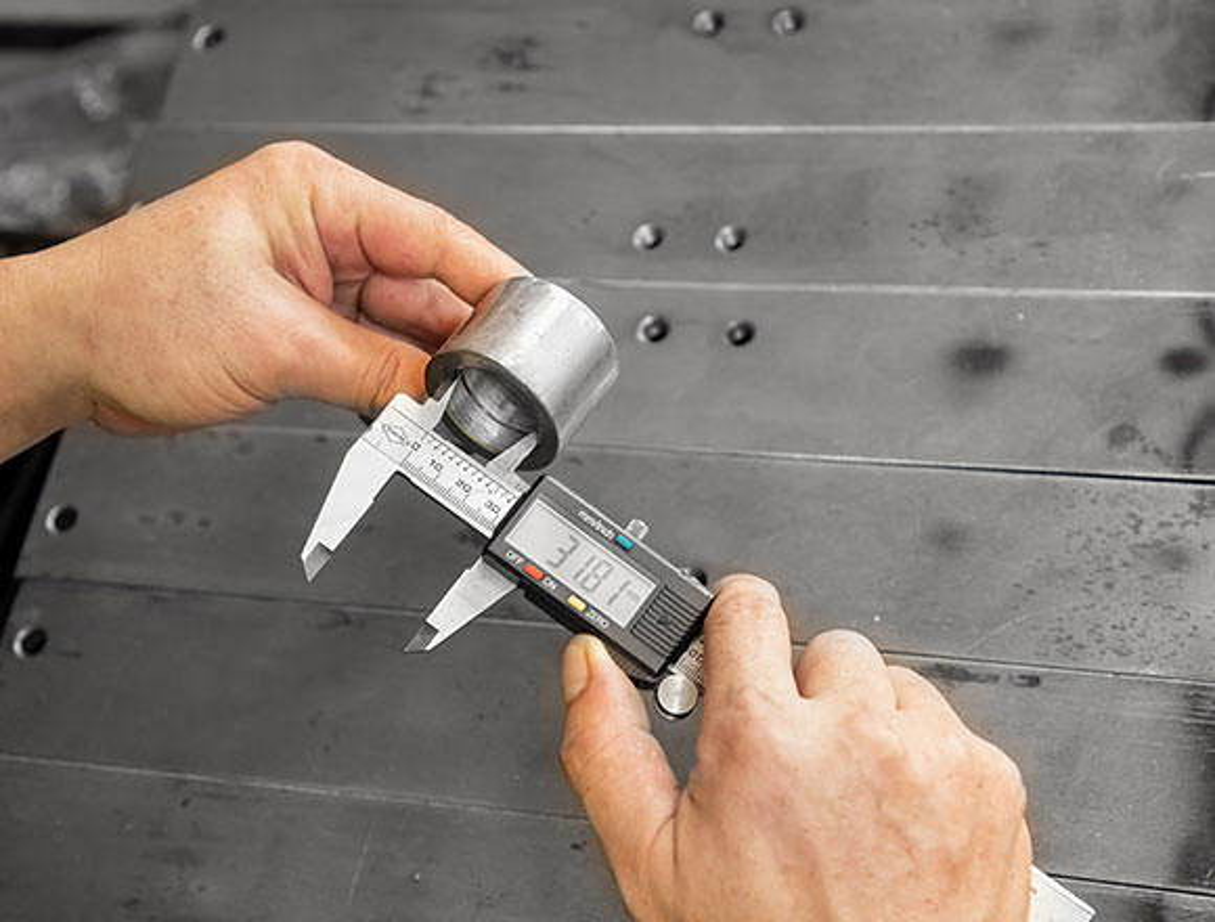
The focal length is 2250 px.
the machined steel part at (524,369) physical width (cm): 3.9
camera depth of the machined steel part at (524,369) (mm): 557
